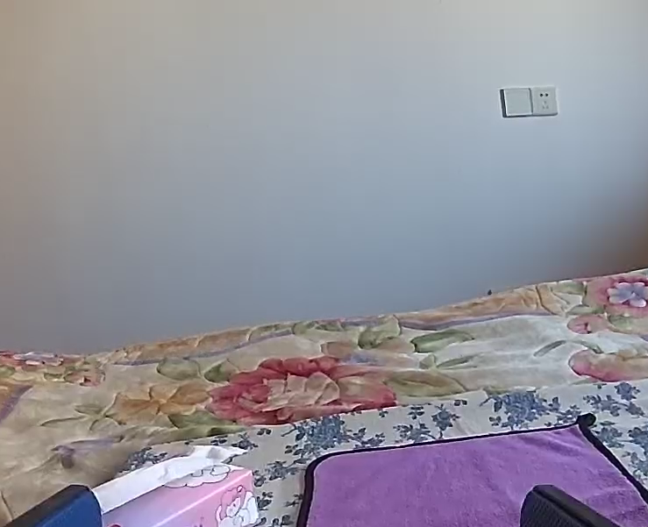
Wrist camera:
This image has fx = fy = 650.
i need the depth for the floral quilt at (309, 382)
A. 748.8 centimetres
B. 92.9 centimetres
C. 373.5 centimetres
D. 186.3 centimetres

B.

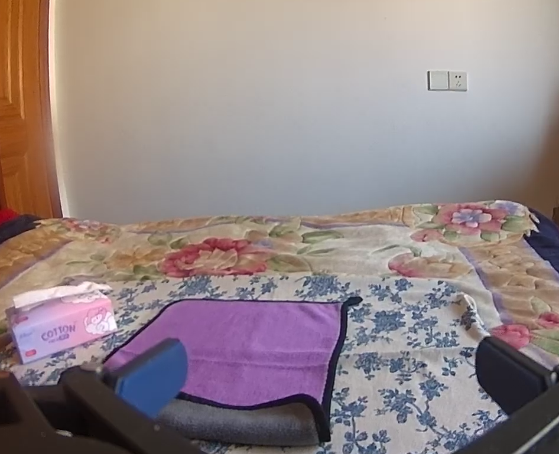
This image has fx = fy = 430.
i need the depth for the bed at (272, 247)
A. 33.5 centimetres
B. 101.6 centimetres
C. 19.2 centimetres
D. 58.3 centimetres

B.

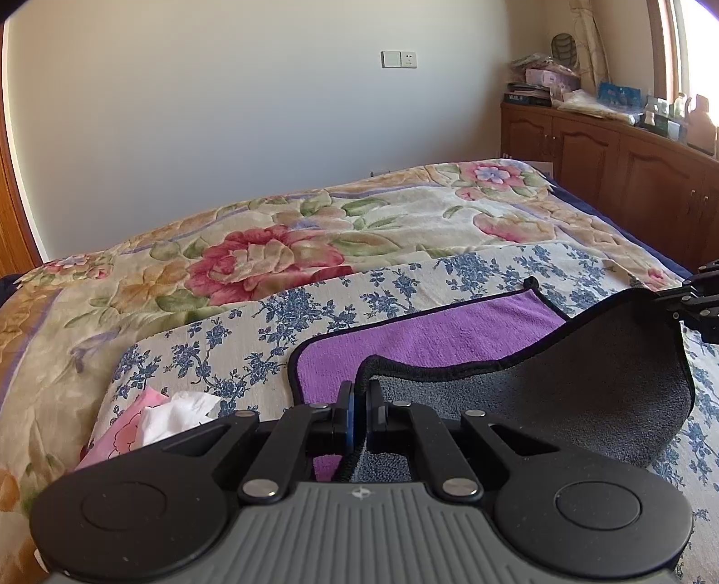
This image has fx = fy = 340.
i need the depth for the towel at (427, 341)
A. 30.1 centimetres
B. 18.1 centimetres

A.

